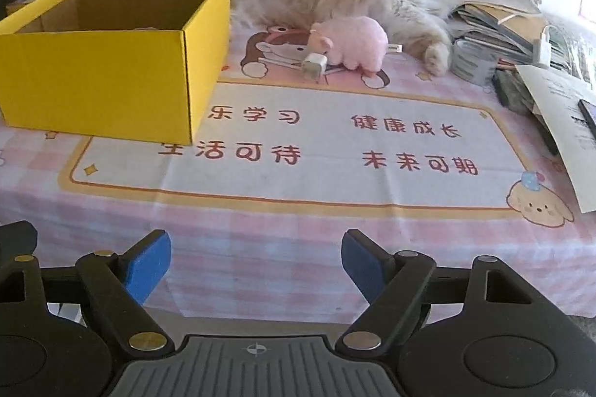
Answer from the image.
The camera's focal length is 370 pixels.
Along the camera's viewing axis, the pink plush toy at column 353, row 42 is 17.6 in out.
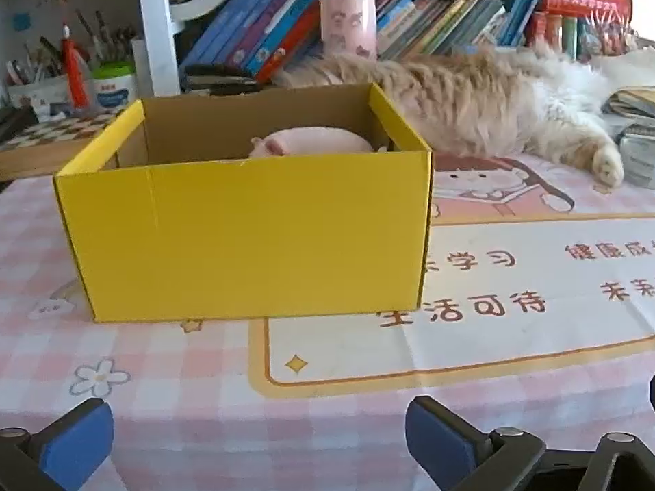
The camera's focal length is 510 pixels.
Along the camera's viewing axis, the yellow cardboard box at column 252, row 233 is 12.4 in out.
